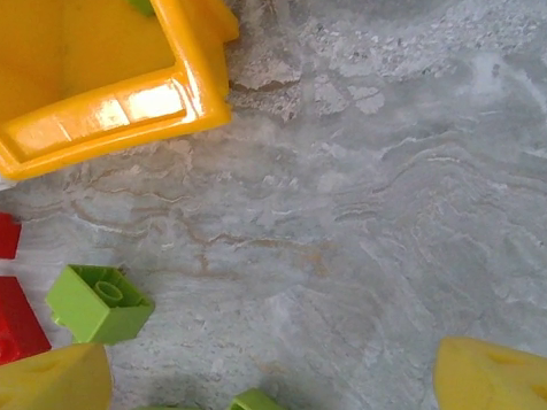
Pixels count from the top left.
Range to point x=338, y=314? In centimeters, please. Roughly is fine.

18 centimeters

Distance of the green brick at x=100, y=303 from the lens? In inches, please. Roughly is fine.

7 inches

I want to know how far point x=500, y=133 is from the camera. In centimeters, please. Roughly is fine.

17 centimeters

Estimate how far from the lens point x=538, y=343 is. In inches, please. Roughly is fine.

6 inches

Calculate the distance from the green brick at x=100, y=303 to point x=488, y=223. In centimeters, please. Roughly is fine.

15 centimeters

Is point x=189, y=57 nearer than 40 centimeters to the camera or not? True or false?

true

